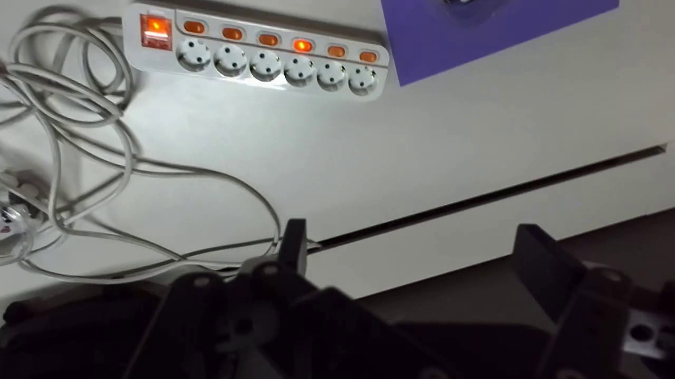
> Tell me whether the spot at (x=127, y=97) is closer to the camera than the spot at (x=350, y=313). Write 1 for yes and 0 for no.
0
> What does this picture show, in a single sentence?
It shows a robot gripper's view of a white multi-socket power strip and tangled cable on a white surface, with part of something purple beside them.
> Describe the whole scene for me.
A white power strip with a row of round sockets and orange switches lies on a white surface, next to a purple item at the top edge. Loops of pale cable are tangled on the left, and a long dark slot runs across the surface. The dark jaws of a gripper show at the bottom.
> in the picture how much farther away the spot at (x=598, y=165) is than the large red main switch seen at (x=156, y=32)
~28.3 cm
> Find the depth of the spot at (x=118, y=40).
~45.5 cm
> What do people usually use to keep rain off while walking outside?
An umbrella
